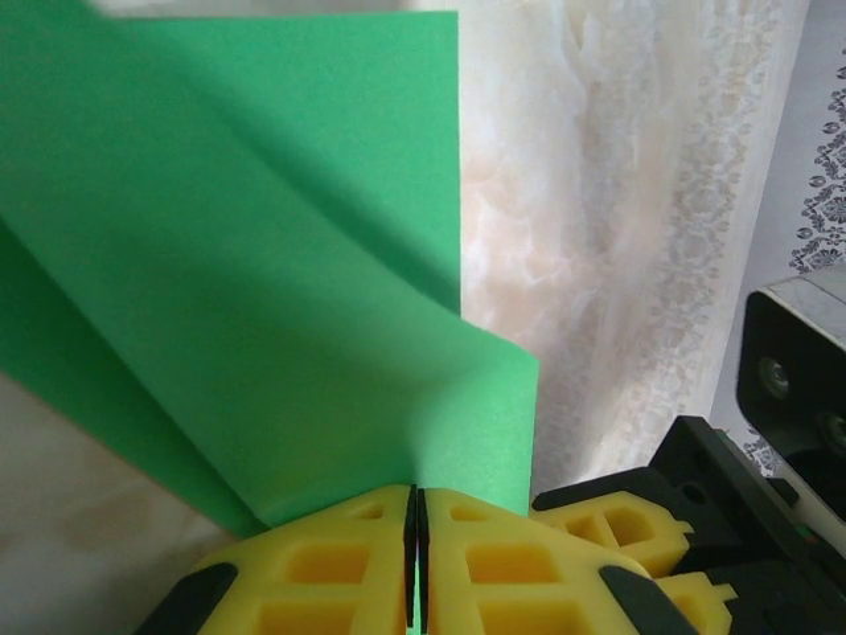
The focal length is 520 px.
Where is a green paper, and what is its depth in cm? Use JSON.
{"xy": [315, 371], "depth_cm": 7.7}
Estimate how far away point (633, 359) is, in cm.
24.7
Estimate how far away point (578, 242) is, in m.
0.161
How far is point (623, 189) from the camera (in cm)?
18.5
